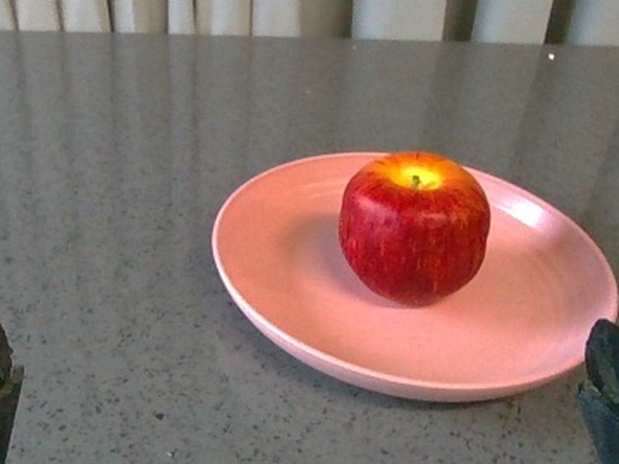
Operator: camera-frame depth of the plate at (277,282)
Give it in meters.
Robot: 0.353
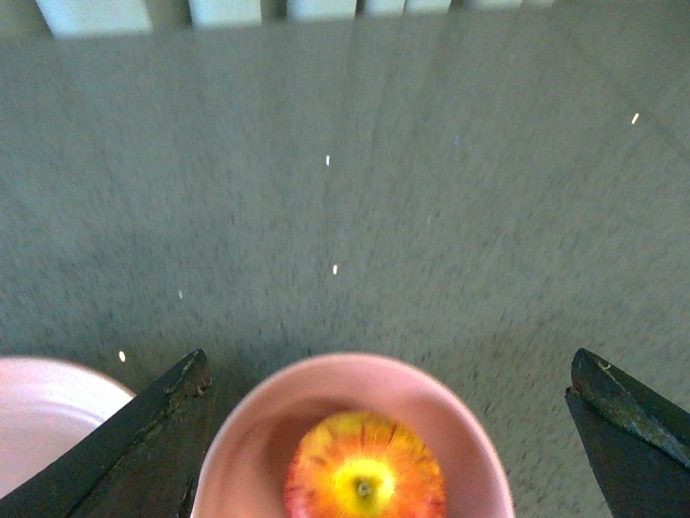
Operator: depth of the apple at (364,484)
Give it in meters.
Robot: 0.168
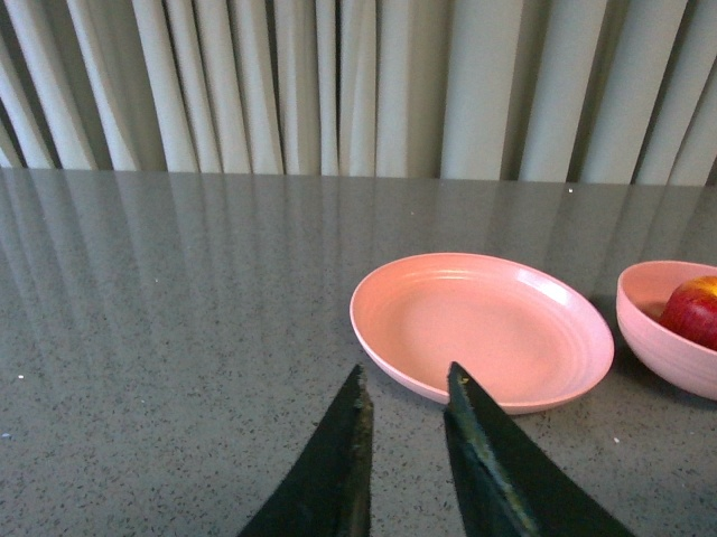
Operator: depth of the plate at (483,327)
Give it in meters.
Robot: 0.365
